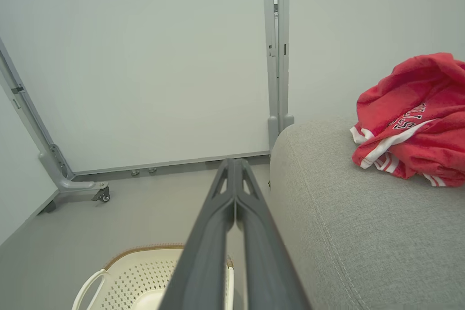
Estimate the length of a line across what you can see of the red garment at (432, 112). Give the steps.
Physical span ≈ 16.6 cm
Edge pixels: (432, 54), (432, 185)
Apparent span = 185 − 54 = 131 px
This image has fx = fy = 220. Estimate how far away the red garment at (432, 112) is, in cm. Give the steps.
Distance = focal length × physical span / apparent span = 220 × 16.6 / 131 = 27.9 cm
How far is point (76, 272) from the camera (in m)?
0.656
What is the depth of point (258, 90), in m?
0.855
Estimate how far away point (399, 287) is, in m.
0.206
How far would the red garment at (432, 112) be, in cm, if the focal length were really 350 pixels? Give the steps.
Distance = focal length × physical span / apparent span = 350 × 16.6 / 131 = 44.4 cm
